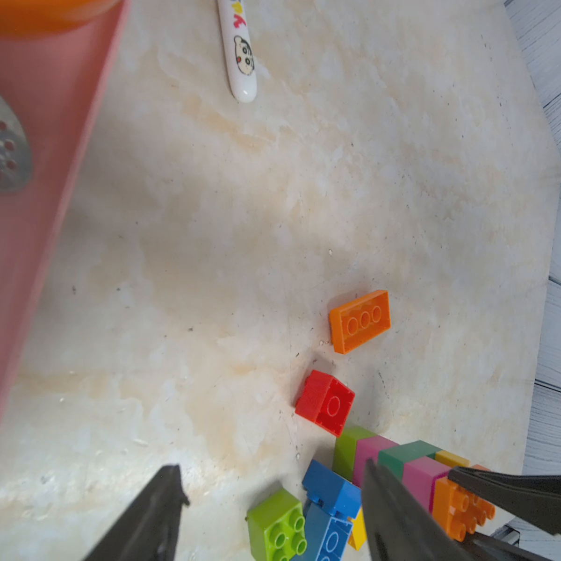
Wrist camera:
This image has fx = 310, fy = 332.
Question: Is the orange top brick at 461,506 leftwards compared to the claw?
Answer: no

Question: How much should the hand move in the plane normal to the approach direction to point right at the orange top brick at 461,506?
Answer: right by 11.7 cm and down by 10.1 cm

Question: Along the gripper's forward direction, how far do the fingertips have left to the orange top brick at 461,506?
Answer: 5.3 cm

